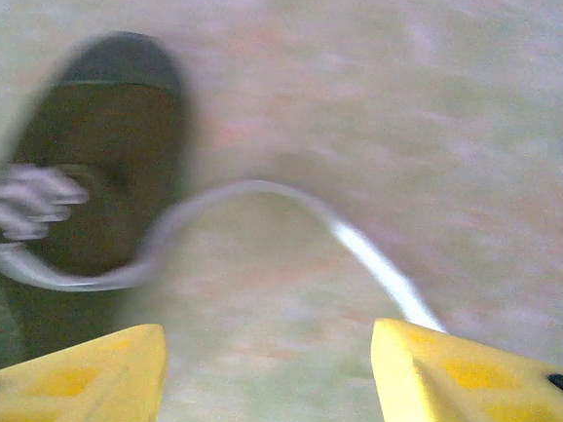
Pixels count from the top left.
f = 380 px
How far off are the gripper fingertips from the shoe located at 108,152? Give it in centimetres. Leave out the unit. 14.0
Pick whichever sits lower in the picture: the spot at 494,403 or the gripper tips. The spot at 494,403
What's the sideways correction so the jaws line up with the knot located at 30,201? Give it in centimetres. left by 10.6
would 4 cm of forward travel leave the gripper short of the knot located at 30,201 Yes
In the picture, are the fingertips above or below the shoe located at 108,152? Below
